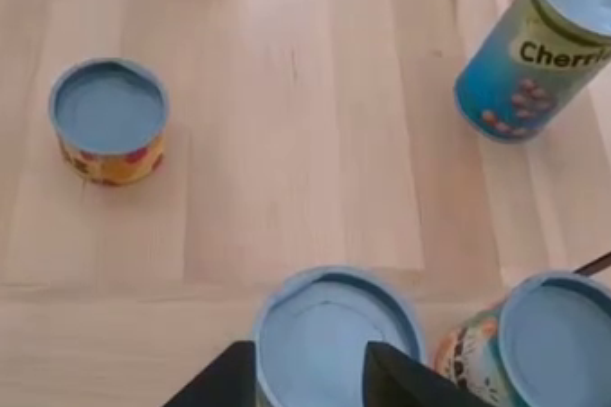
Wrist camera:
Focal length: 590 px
**The low pineapple can located at [110, 96] width? No need to be exact.**
A gripper closing on the low pineapple can located at [110, 96] needs an opening of about 6 cm.

**The short blue-topped can located at [550, 355] to the low pineapple can located at [110, 96], how far? No need to be exact.**
The distance of the short blue-topped can located at [550, 355] from the low pineapple can located at [110, 96] is about 25 cm.

**From the camera's point of view, is the pale-blue-topped can located at [579, 13] or the short blue-topped can located at [550, 355] farther away?**
In terms of distance to the camera, between the short blue-topped can located at [550, 355] and the pale-blue-topped can located at [579, 13] the larger belongs to the pale-blue-topped can.

**Depth estimate for the low pineapple can located at [110, 96], please. No need to be exact.**
The depth of the low pineapple can located at [110, 96] is 32 cm.

